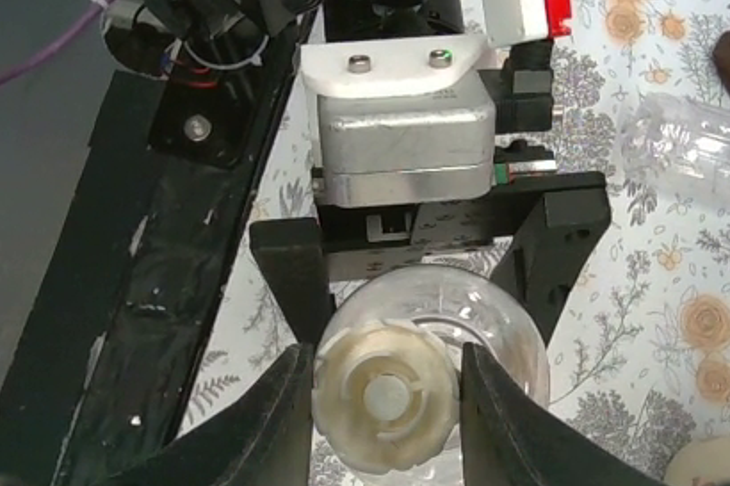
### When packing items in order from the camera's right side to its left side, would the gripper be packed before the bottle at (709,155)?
no

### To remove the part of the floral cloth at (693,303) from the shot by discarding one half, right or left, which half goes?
right

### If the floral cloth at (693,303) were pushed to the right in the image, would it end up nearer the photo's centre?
no

